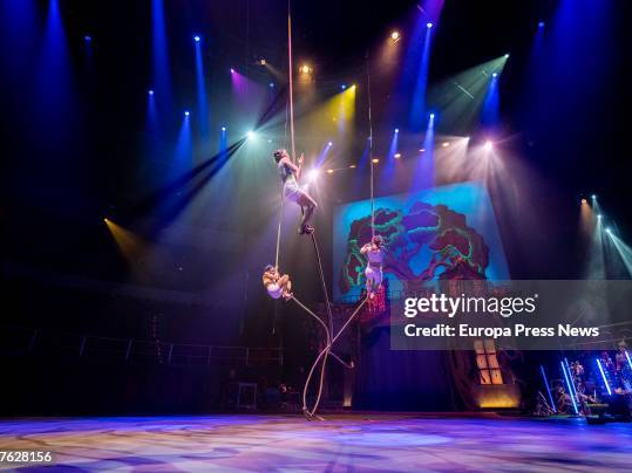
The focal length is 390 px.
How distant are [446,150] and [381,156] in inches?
98.8

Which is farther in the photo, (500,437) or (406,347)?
(406,347)

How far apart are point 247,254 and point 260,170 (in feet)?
13.4

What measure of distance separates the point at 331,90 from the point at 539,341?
10099mm

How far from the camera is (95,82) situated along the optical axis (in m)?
10.7

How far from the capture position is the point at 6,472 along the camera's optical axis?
10.3ft

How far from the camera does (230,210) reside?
17340mm

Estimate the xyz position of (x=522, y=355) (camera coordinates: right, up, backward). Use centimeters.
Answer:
(635, -366, -1173)

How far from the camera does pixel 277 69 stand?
36.0ft

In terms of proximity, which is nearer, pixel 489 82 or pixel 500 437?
pixel 500 437

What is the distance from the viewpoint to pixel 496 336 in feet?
40.2

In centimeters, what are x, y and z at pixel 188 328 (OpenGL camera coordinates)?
(-526, -379, -1608)

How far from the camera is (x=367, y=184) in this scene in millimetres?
16977

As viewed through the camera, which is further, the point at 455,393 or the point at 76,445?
the point at 455,393

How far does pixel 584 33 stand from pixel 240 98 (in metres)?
9.39

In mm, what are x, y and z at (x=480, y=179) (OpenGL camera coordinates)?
(6195, 2146, -14412)

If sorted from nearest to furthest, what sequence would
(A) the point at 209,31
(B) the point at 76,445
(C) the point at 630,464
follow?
(C) the point at 630,464 → (B) the point at 76,445 → (A) the point at 209,31

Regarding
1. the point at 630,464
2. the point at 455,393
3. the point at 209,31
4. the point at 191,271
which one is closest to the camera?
the point at 630,464

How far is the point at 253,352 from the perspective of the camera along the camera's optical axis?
1581 centimetres

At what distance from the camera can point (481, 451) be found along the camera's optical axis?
4138mm

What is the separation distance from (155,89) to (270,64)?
3.54 metres

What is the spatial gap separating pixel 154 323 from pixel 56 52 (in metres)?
9.71

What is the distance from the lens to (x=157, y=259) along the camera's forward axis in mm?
16415
